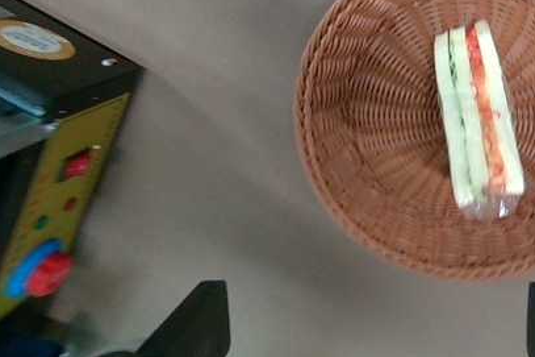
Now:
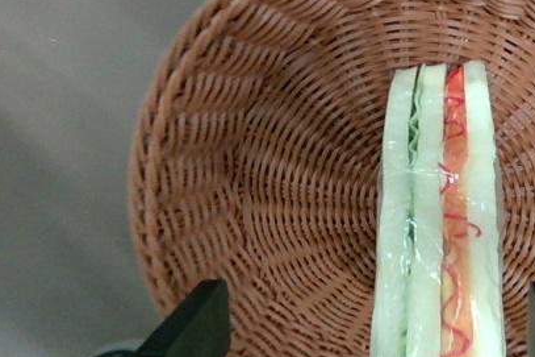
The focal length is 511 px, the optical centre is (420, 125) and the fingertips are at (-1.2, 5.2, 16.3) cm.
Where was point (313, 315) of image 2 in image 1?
[412, 200]
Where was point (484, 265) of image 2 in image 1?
[504, 130]
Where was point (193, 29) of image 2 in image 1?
[318, 36]
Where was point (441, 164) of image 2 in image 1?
[471, 82]
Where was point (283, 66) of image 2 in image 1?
[366, 47]
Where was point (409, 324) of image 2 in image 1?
[470, 166]
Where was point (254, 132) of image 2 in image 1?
[356, 91]
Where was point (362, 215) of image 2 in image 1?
[431, 129]
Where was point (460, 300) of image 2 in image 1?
[494, 149]
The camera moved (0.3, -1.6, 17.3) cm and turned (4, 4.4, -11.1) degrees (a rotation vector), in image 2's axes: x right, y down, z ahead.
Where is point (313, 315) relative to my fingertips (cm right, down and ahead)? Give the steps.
Match in image 1: (412, 200)
Lens distortion: small
With the camera's turn undone = (412, 200) rotated by (-4, -4.4, 11.1) degrees = (354, 230)
Shift in y = 230 - 315 = -85 px
Pixels from centre = 230 - 125 = 105 px
Depth = (focal length * move down - pixels from centre * move ahead) / shift = (511 * (-1.6) - 105 * 17.3) / (-85) = (-817.6 - 1816.5) / (-85) = -2634.1 / (-85) = 31.0 cm
Right of the camera = (x - centre x) * depth / focal length = (313 - 420) * 31.0 / 511 = -6.5 cm
Down from the camera = (y - centre y) * depth / focal length = (315 - 125) * 31.0 / 511 = 11.5 cm
Offset = (right, down, depth) - fingertips = (-6.5, 11.5, 31.0) - (-1.2, 5.2, 16.3) = (-5.3, 6.3, 14.7) cm
Is that point where the fingertips would close? no
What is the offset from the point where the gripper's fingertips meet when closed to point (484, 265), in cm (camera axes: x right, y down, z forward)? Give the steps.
Match in image 1: (504, 130)
Lens distortion: small
With the camera's turn undone = (504, 130) rotated by (-4, -4.4, 11.1) degrees = (459, 178)
Shift in y = 178 - 265 = -87 px
Pixels from centre = 178 - 125 = 53 px
Depth = (focal length * move down - pixels from centre * move ahead) / shift = (511 * (-1.6) - 53 * 17.3) / (-87) = (-817.6 - 916.9) / (-87) = -1734.5 / (-87) = 19.9 cm
Right of the camera = (x - centre x) * depth / focal length = (484 - 420) * 19.9 / 511 = 2.5 cm
Down from the camera = (y - centre y) * depth / focal length = (265 - 125) * 19.9 / 511 = 5.5 cm
Offset = (right, down, depth) - fingertips = (2.5, 5.5, 19.9) - (-1.2, 5.2, 16.3) = (3.7, 0.3, 3.6) cm
Is that point where the fingertips would close? no
